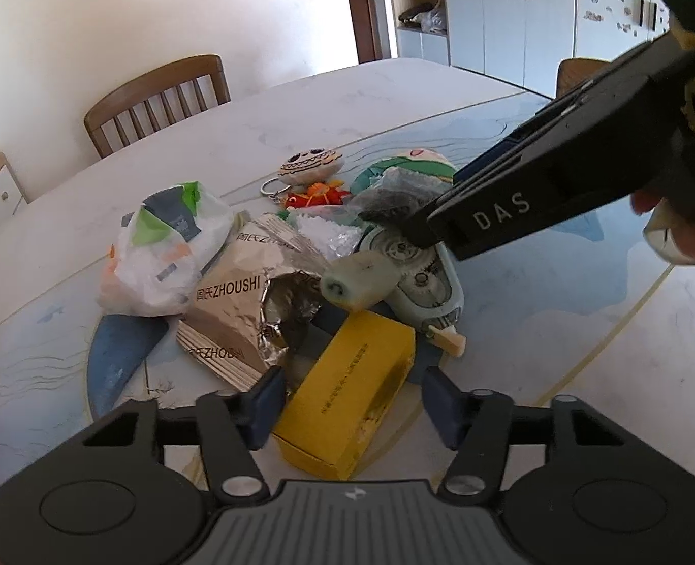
Q1. Next: the surface at 576,296 or the surface at 173,450, which is closer to the camera? Reply in plain English.
A1. That would be the surface at 173,450.

Q2. Please compute the straight-line distance between the surface at 352,131 and the surface at 57,146. I need it in inches. Reply in plain English.
A2. I get 42.9 inches.

Q3. camera distance: the surface at 126,257 less than the surface at 459,30? Return a boolean.
A3. true

Q4. Measure how much further back the surface at 57,146 is relative to the surface at 637,303. I need it in inches. Reply in plain English.
A4. by 27.8 inches

Q5. What's the z-distance of the surface at 352,131 from the camera? I need it in inches. Reply in plain English.
A5. Looks like 15.1 inches.

Q6. distance from the surface at 576,296 to the surface at 126,257? I need it in inches. Reply in plain English.
A6. That's roughly 10.8 inches.

Q7. If you stretched a string from the surface at 459,30 straight to the surface at 637,303, how long would it be? I need it in inches. Reply in plain English.
A7. Around 101.0 inches.

